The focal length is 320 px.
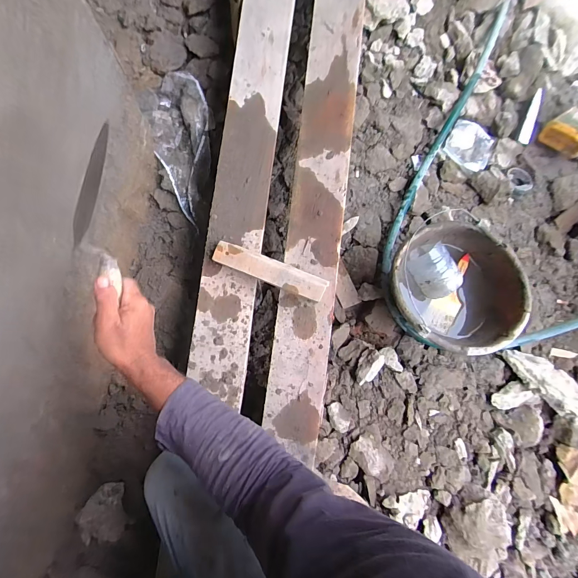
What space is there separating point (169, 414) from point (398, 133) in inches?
34.59

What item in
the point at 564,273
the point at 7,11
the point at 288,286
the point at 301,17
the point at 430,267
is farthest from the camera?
the point at 564,273

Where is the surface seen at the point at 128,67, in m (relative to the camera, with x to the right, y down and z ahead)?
(-0.439, -0.605, 0.881)

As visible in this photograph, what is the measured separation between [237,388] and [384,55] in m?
0.924

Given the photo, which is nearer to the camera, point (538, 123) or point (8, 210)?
point (8, 210)

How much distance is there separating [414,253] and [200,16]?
84.7 cm

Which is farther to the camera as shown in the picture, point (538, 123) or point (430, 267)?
point (538, 123)

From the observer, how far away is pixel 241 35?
69.1cm

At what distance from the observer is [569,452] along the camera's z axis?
0.803 meters

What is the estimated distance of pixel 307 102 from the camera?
2.208ft

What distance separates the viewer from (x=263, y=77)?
688 mm

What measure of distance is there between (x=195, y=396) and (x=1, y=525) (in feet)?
1.381

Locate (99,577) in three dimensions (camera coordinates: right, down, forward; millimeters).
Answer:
(-393, 599, 669)

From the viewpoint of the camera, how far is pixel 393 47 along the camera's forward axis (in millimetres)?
866

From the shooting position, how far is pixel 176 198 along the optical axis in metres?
0.810

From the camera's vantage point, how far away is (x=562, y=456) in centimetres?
80.8

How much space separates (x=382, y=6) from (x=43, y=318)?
1.024 m

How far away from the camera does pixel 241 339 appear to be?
643 millimetres

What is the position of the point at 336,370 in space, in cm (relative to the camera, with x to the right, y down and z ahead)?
(11.4, 19.6, 78.1)

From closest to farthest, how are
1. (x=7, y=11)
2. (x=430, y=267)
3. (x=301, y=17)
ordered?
(x=7, y=11) → (x=430, y=267) → (x=301, y=17)

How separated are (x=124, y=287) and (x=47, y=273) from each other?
0.172 metres

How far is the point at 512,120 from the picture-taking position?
0.961 meters
